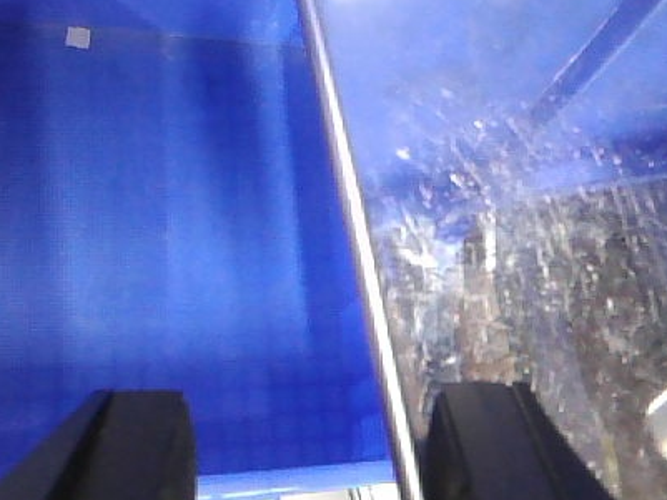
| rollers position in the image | not in frame |
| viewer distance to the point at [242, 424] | 648 mm |
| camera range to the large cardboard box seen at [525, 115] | not in this picture |
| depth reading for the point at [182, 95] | 727 mm |
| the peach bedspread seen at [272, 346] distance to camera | can't see any peach bedspread |
